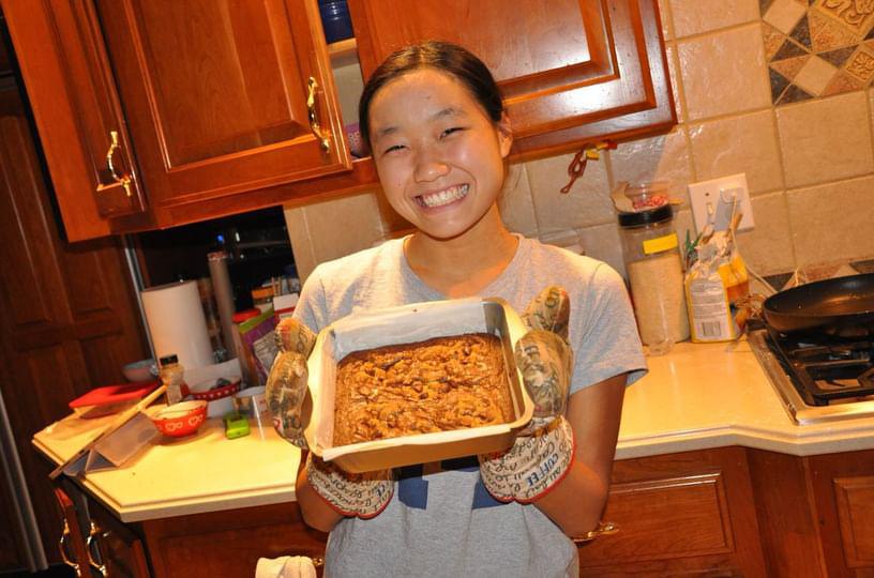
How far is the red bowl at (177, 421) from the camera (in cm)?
161.1
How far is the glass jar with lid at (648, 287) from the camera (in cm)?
161.0
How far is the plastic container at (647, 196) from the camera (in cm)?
166.5
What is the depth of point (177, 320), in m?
1.941
